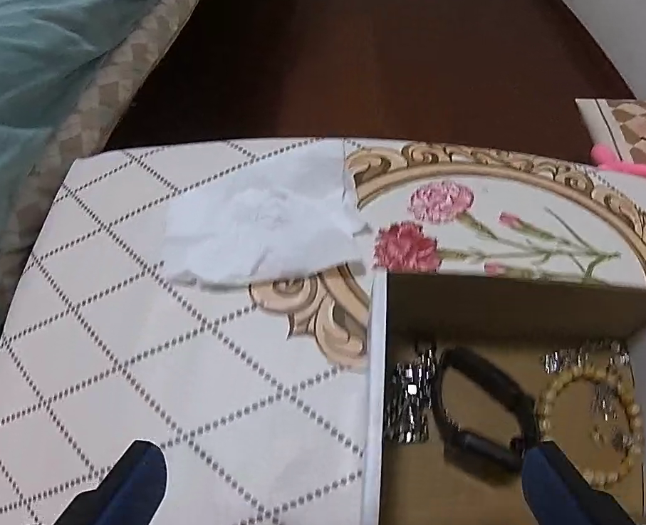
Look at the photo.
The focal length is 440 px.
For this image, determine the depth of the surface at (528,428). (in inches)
7.7in

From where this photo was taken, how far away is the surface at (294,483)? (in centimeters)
20.2cm

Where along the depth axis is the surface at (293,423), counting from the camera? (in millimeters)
219mm

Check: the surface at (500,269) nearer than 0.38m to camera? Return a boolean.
true

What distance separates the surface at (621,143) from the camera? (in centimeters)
63.8cm

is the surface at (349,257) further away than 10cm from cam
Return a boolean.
true

